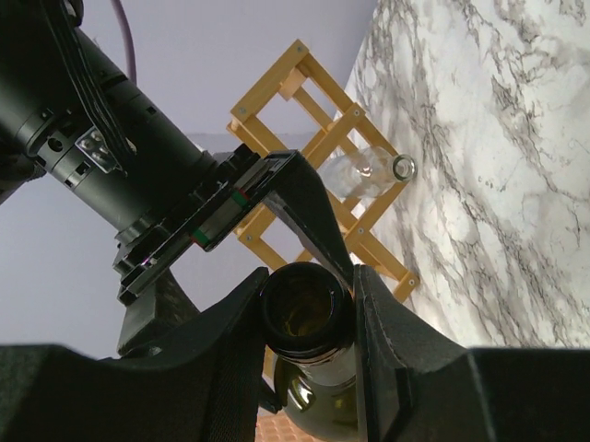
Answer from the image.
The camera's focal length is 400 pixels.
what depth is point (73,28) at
18 centimeters

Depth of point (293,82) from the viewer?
54 centimeters

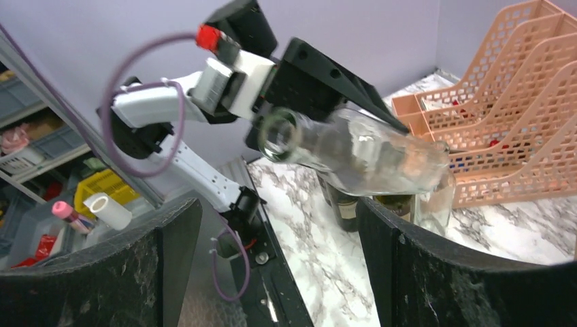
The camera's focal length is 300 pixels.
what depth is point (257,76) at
27 centimeters

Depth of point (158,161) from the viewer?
56 centimeters

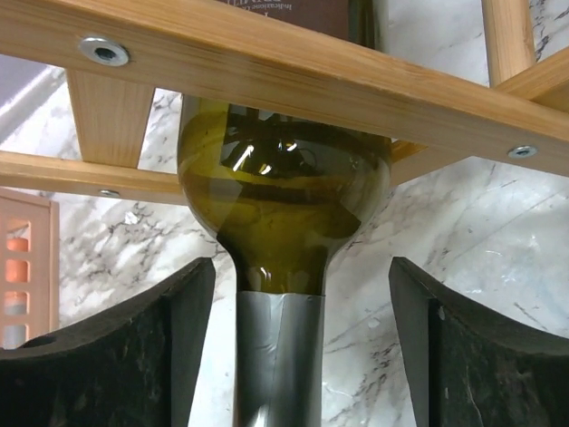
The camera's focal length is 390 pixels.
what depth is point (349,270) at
20 centimeters

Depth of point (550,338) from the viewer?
7 centimeters

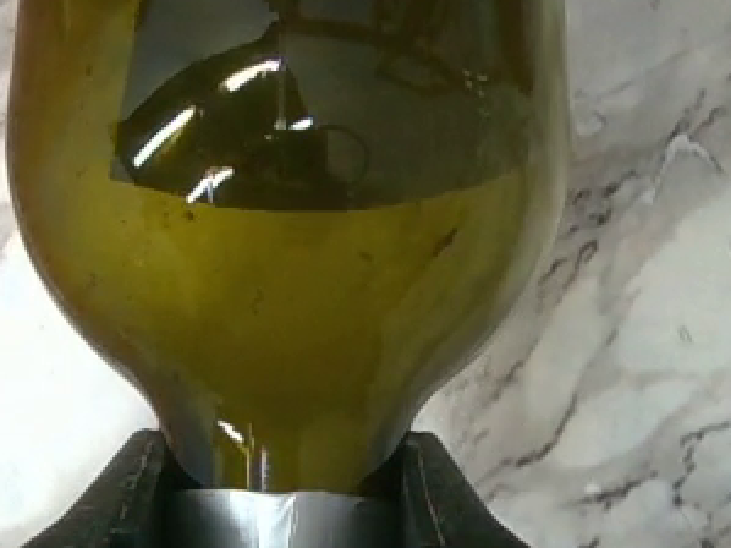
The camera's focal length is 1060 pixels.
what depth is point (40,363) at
26 centimeters

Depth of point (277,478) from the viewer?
12 centimeters

